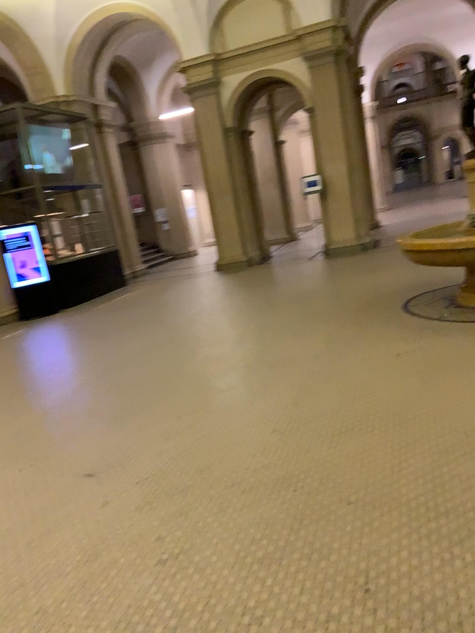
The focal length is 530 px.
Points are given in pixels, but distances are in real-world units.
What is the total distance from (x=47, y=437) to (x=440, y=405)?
2788 millimetres

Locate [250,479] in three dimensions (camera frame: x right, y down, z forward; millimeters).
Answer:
(73, 917, 2828)

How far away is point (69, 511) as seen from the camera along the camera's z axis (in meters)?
2.83

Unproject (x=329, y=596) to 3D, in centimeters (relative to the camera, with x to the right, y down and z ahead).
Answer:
(34, 105, 193)

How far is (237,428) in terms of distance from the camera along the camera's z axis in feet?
11.6

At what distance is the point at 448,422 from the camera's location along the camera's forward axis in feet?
10.1

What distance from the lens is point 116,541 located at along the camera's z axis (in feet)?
8.16

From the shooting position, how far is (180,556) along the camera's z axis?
2.30 metres

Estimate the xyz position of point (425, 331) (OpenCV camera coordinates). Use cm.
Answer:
(174, 20, 483)

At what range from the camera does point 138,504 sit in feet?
9.09

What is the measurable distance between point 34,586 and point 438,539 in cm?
172

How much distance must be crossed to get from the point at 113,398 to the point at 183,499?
197 cm

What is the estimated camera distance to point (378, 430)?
313cm

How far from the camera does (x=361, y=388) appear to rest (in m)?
3.83

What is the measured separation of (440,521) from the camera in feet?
7.27

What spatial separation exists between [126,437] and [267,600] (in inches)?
75.9

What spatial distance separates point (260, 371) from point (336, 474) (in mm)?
1931
